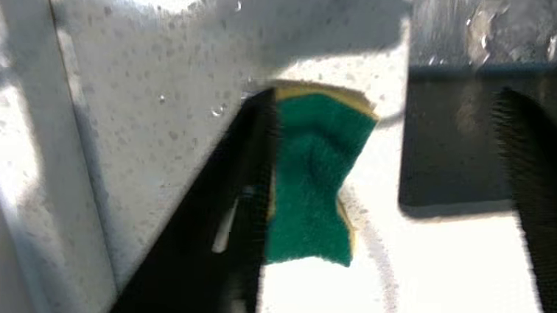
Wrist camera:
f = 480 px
If I'm looking through this camera, how far away is the spot at pixel 32,4?
19.3 cm.
If I'm looking through this camera, how far away is the spot at pixel 158,171?
24.5 cm.
If I'm looking through this camera, how far away is the spot at pixel 281,38?
21.2 cm.
If I'm looking through this camera, how far away is the spot at pixel 554,98?
40.5 cm.
If I'm looking through this camera, how far away is the spot at pixel 200,121?
23.3 cm.
